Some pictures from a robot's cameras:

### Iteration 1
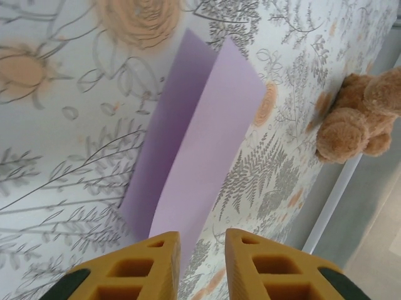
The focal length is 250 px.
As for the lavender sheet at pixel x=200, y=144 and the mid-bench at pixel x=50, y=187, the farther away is the lavender sheet.
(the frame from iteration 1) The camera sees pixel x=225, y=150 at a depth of 194 millimetres.
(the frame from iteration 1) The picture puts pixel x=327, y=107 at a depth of 396 millimetres.

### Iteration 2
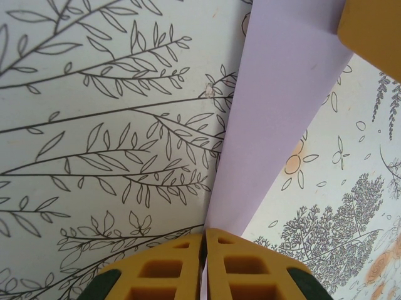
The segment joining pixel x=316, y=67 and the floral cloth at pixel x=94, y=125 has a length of 81 millimetres.
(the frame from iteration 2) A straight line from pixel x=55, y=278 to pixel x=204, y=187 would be 52 millimetres long.
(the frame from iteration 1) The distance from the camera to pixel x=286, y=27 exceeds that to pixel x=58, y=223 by 84 millimetres.
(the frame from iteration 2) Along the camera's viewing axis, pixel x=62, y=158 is 62 millimetres out.
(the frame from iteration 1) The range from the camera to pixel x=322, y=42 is 264 millimetres.
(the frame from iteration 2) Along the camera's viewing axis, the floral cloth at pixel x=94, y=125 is 63 millimetres out.
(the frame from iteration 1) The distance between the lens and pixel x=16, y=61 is 75 millimetres.
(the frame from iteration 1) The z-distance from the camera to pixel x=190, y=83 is 136 millimetres.
